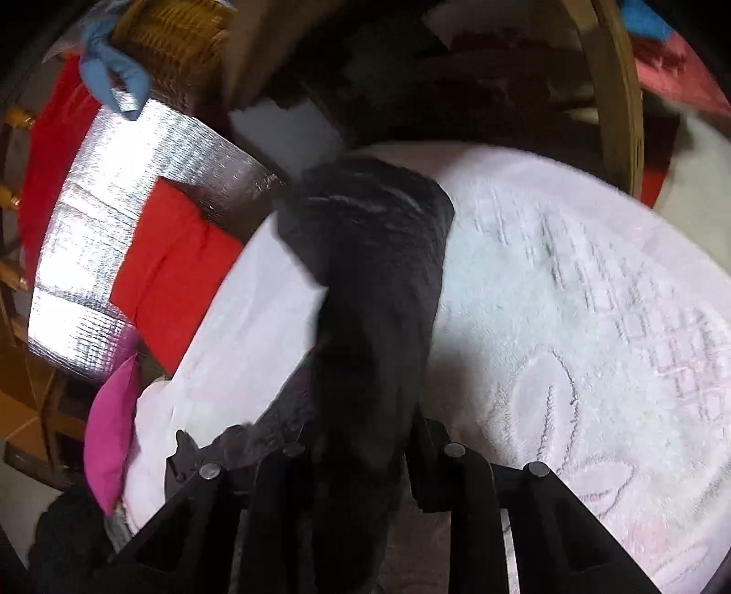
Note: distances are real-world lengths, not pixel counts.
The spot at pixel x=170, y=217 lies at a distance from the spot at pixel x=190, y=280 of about 6.8 in.
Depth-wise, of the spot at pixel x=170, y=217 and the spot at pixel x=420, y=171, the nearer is the spot at pixel x=420, y=171.
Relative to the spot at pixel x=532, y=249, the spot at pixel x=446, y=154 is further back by 3.7 in.
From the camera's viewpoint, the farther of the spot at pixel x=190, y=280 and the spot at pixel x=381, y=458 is the spot at pixel x=190, y=280.
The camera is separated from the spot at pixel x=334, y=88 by 20.5 in.
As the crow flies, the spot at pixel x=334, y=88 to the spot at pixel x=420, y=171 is 21.5 in.
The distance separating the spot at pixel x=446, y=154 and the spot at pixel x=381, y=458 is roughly 10.0 in.
